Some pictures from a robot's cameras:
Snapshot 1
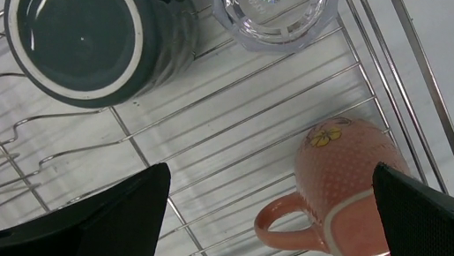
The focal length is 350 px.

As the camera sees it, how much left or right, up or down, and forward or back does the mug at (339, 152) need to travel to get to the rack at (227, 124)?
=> 81 mm left, then 16 mm up, then 93 mm forward
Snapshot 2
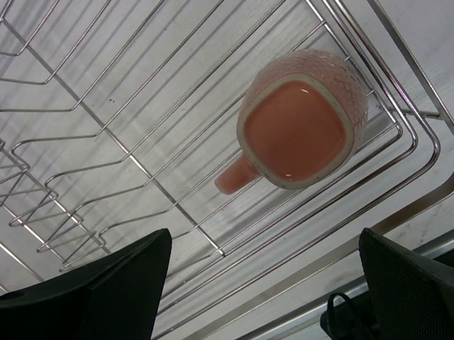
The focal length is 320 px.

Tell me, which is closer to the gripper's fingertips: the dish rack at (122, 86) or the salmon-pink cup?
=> the salmon-pink cup
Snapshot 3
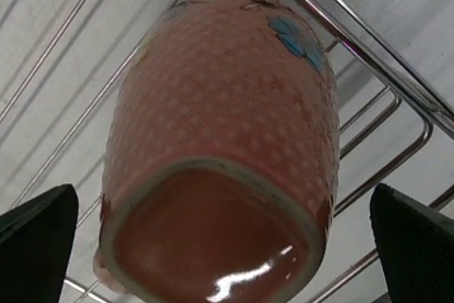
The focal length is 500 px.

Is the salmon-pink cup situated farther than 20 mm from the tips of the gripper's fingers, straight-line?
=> yes
